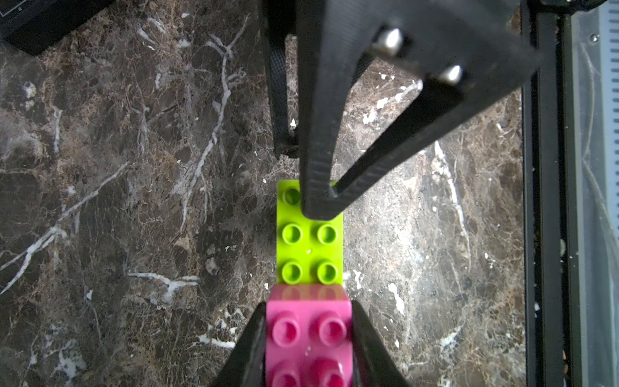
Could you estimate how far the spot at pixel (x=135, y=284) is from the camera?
218 millimeters
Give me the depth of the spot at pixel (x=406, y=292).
226 millimeters
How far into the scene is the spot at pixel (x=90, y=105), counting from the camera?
229 millimeters
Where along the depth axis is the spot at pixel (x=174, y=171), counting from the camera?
227 millimeters
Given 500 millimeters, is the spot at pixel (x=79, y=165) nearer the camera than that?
yes
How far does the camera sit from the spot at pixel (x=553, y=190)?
239 millimeters
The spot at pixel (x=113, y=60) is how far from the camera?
233 millimeters
